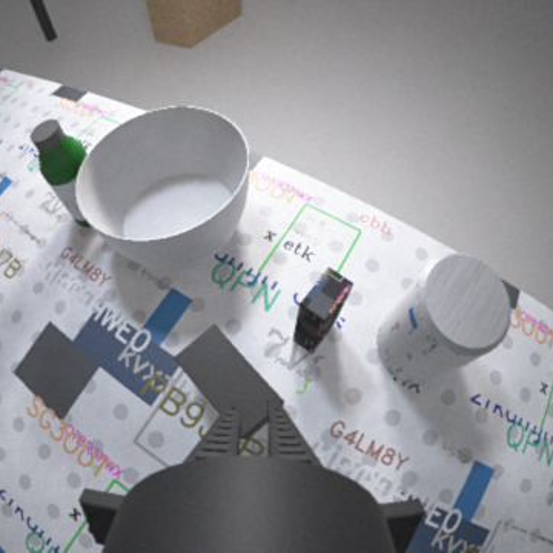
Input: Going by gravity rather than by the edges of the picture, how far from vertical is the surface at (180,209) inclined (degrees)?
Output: 90
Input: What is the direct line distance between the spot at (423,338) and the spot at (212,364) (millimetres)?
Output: 141
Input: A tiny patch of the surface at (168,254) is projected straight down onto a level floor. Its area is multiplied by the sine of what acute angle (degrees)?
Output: 6
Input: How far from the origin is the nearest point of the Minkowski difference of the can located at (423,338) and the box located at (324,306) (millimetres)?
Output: 40
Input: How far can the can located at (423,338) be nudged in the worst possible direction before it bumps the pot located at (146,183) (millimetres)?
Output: 147
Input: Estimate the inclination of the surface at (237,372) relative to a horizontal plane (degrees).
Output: 0
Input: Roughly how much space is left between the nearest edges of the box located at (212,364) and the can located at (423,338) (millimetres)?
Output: 95
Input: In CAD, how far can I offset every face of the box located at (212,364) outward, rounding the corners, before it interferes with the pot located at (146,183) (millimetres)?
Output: 68
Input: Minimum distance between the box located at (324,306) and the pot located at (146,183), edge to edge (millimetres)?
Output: 90
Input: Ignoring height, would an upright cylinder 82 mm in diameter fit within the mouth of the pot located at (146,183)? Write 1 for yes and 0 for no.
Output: 1
